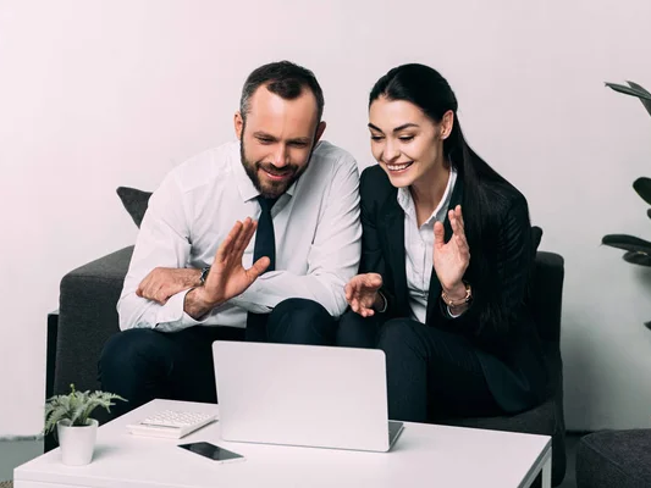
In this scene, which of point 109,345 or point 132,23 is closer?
point 109,345

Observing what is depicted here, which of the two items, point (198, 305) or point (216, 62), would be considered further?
point (216, 62)

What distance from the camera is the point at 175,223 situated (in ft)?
9.26

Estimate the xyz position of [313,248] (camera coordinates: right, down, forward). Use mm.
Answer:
(-32, 11, 2844)

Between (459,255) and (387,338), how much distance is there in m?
0.25

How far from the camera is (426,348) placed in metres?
2.47

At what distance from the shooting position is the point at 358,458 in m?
1.93

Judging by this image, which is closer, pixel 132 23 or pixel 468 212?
pixel 468 212

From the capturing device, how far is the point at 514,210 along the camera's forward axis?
105 inches

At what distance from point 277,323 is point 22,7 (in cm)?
152

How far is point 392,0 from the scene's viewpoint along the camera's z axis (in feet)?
11.6

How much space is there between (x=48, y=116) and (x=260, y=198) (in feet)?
3.39

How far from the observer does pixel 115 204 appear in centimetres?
358

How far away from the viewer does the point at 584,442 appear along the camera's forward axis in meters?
2.29

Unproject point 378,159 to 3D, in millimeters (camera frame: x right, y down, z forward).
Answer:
(129, -209, 2699)

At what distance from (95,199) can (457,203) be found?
1.39 metres

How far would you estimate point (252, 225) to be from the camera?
250cm

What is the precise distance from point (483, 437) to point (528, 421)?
0.53 m

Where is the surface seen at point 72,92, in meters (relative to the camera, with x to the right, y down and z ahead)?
(-0.81, -0.49, 3.52)

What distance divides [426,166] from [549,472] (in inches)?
34.4

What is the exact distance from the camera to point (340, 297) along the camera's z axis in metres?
2.73
